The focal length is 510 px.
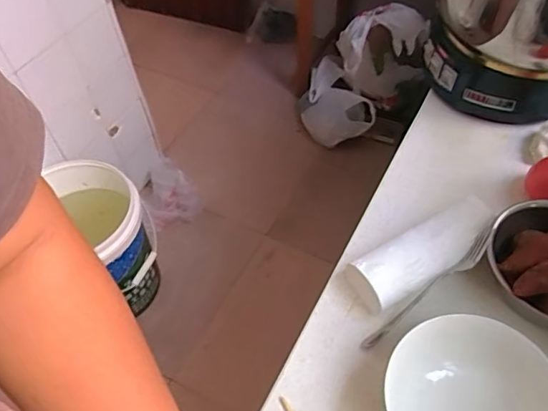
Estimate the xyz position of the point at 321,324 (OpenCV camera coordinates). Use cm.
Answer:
(5.1, 12.8, 54.6)

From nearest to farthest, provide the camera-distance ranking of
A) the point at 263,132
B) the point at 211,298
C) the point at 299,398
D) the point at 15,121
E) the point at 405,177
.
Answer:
the point at 15,121
the point at 299,398
the point at 405,177
the point at 211,298
the point at 263,132

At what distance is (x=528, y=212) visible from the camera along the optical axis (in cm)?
57.3

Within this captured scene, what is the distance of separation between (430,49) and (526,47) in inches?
5.90

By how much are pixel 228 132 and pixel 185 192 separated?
57.6cm

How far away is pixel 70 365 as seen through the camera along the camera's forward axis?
318 millimetres

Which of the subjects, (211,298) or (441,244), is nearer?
(441,244)

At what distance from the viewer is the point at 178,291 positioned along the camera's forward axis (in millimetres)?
1521

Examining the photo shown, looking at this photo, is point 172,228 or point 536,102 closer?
point 536,102

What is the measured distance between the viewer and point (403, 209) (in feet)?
2.099

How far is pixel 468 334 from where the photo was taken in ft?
1.539

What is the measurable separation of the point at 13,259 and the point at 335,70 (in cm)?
167.8

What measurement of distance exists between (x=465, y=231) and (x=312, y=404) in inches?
9.78

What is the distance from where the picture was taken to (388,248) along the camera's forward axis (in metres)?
0.548

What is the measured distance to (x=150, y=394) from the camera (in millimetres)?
335

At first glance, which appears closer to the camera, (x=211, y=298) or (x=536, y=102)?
(x=536, y=102)

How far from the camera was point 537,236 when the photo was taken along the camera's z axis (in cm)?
55.0

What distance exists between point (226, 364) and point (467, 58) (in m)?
1.058

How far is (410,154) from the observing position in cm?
69.2

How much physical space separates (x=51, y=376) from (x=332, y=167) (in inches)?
64.86

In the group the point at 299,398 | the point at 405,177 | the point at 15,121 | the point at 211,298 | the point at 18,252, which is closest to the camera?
the point at 15,121

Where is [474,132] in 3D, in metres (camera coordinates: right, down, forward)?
(0.297, -0.108, 0.735)

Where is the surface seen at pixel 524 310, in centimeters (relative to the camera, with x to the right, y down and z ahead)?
(26.8, 11.2, 52.7)
